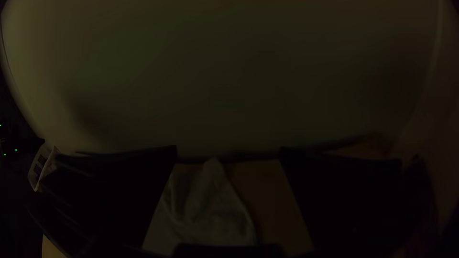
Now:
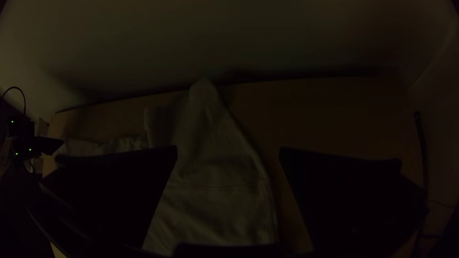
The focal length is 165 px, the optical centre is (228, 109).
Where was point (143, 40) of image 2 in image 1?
[174, 126]
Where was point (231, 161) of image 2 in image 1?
[230, 213]
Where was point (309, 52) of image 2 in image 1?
[291, 138]
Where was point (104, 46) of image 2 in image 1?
[144, 122]
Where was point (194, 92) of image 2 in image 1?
[207, 165]
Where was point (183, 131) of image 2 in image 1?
[198, 192]
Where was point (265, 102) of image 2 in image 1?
[257, 175]
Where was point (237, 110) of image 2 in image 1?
[237, 180]
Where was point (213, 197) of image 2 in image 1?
[216, 235]
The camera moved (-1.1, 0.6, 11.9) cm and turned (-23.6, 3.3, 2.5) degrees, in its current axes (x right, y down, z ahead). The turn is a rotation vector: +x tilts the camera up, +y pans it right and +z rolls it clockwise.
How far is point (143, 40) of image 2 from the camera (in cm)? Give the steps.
Same point in image 1: (174, 126)
Lens distortion: too large to triangulate
Depth by eye ≈ 20.5 cm
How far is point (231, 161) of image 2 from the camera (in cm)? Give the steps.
Same point in image 1: (230, 213)
Lens distortion: too large to triangulate
Depth by eye ≈ 21.8 cm
